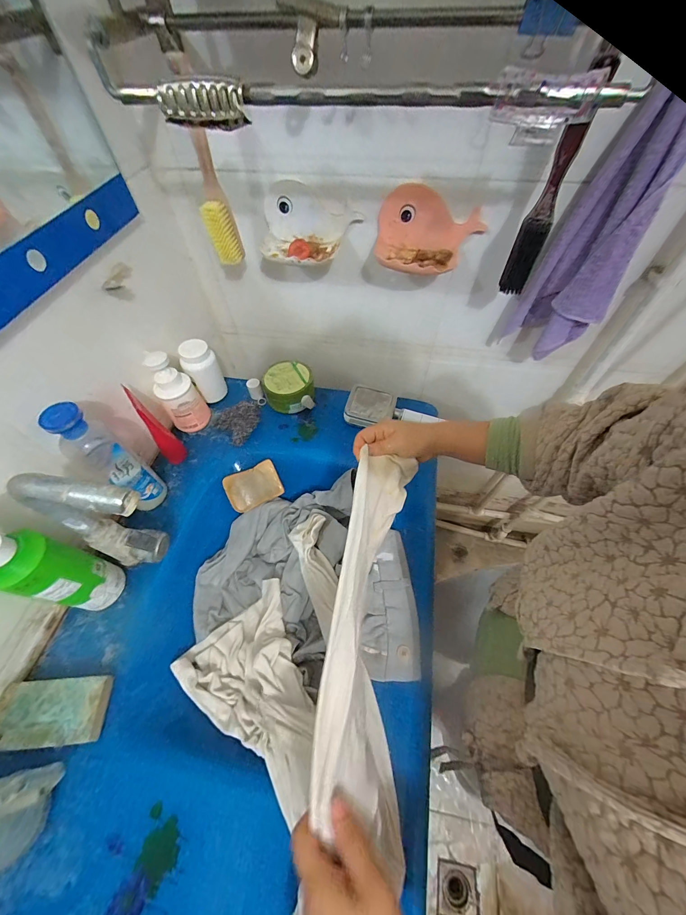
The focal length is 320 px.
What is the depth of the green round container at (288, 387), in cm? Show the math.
Opposite edges: (288, 360), (288, 414)
Physical span parallel to the image plane ≈ 11.5 cm
Apparent span = 414 − 360 = 54 px
Distance from the camera = focal length × physical span ÷ apparent span = 320 × 11.5 ÷ 54 = 68.1 cm
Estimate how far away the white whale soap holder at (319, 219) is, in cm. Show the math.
Opposite edges: (265, 220), (364, 220)
Physical span parallel to the image plane ≈ 15.9 cm
Apparent span = 364 − 265 = 99 px
Distance from the camera = focal length × physical span ÷ apparent span = 320 × 15.9 ÷ 99 = 51.4 cm
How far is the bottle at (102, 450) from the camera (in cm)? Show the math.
Opposite edges: (46, 408), (160, 505)
Physical span parallel to the image plane ≈ 22.3 cm
Apparent span = √((160 − 46)² + (505 − 408)²) = 150 px
Distance from the camera = focal length × physical span ÷ apparent span = 320 × 22.3 ÷ 150 = 47.6 cm
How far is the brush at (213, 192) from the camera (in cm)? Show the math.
Opposite edges: (170, 54), (232, 266)
Physical span parallel to the image plane ≈ 32.0 cm
Apparent span = √((232 − 170)² + (266 − 54)²) = 221 px
Distance from the camera = focal length × physical span ÷ apparent span = 320 × 32.0 ÷ 221 = 46.3 cm
